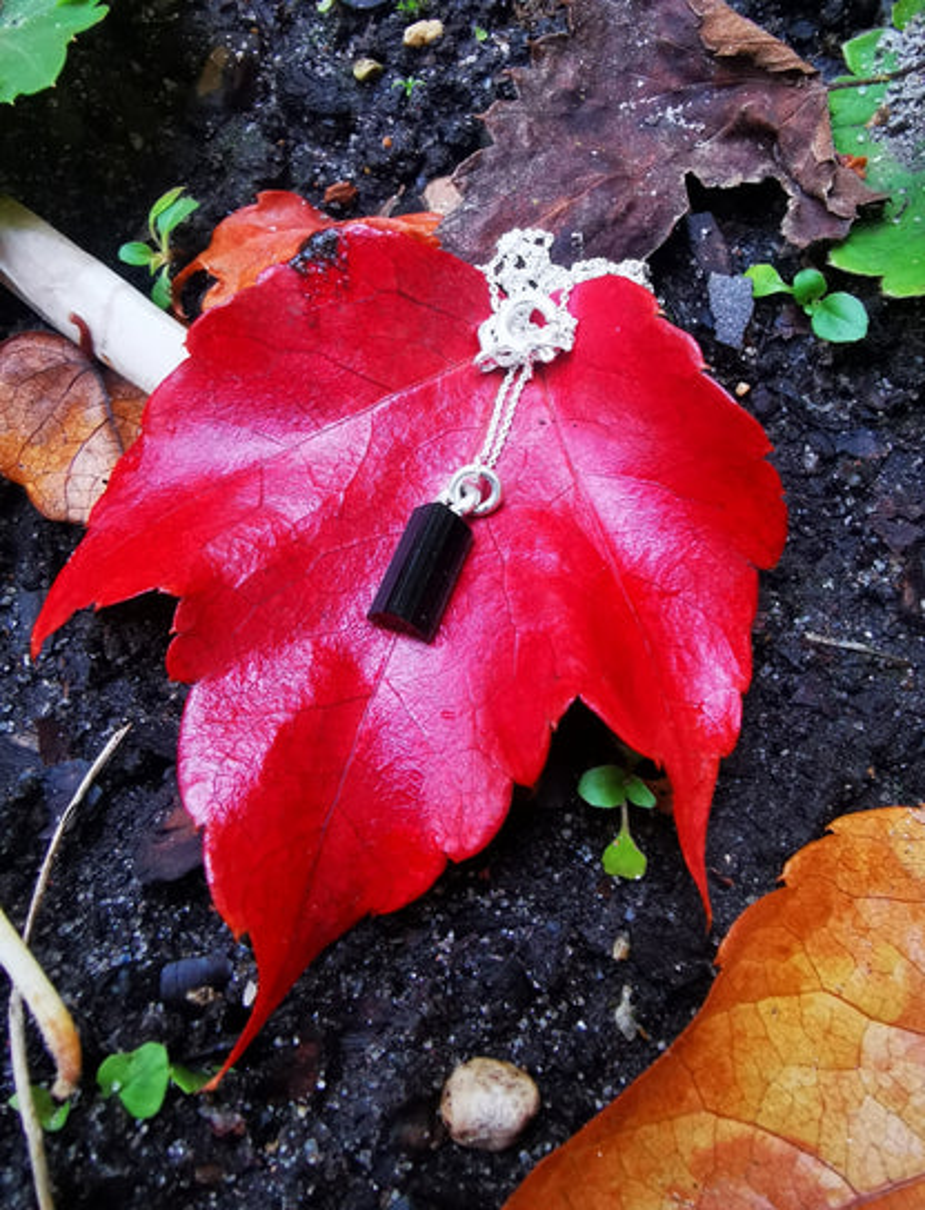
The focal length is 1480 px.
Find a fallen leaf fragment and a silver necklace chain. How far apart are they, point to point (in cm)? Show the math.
Fallen leaf fragment: at (528, 603), depth ≈ 19.5 cm
Silver necklace chain: at (521, 345), depth ≈ 20.6 cm
Difference in the image plane ≈ 3.6 cm
Depth difference = 20.6 - 19.5 = 1.1 cm
Total distance = √(difference in the image plane² + depth difference²) = √(3.6² + 1.1²) = 3.8 cm
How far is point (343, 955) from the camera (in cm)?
19.8
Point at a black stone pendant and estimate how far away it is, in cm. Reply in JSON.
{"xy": [423, 572], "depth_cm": 19.5}
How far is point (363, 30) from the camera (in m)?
0.266
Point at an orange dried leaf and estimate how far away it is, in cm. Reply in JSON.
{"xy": [274, 241], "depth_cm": 23.6}
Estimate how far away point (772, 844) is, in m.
0.205
